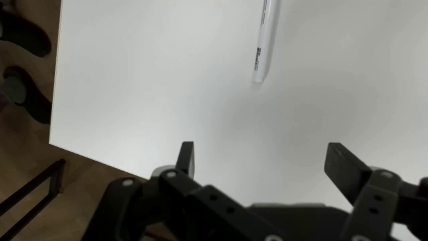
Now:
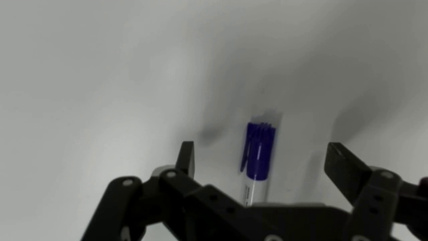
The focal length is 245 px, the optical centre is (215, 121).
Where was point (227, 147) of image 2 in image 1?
out of view
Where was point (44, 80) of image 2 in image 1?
out of view
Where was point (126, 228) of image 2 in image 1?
on the gripper
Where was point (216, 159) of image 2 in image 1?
out of view
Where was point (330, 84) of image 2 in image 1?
out of view
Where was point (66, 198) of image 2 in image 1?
[139, 23]
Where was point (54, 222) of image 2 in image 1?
[129, 44]
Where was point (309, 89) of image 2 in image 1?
out of view
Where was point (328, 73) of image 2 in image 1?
out of view
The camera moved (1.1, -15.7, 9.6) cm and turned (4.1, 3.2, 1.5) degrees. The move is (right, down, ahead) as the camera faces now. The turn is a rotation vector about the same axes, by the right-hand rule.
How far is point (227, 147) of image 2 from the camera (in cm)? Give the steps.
Match in image 1: out of view, so can't triangulate
Depth ≈ 18.1 cm
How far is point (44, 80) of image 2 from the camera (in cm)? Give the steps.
Match in image 1: out of view, so can't triangulate
Depth ≈ 17.0 cm
